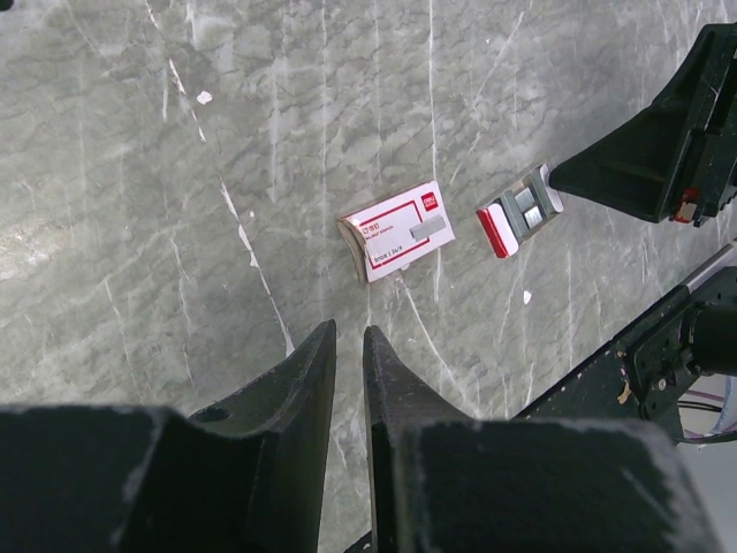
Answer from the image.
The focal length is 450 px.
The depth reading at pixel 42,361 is 19cm.
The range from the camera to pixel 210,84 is 22cm.
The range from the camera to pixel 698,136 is 24cm.
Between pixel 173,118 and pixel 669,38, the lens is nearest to pixel 173,118.
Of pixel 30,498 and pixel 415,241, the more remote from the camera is pixel 415,241.
